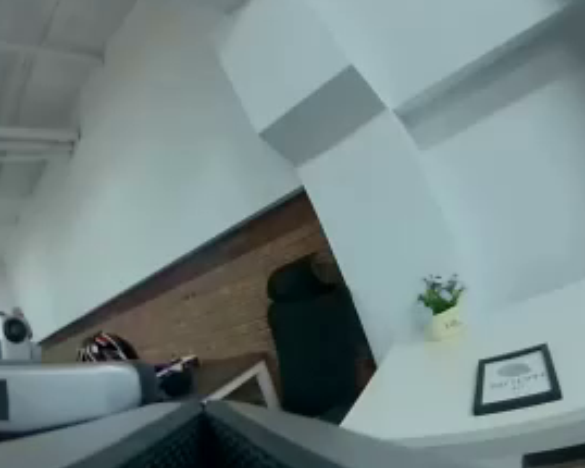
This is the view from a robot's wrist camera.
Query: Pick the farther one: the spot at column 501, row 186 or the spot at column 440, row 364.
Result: the spot at column 501, row 186
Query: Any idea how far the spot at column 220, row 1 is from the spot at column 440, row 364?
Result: 1.405 m
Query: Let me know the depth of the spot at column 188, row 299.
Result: 1.987 m
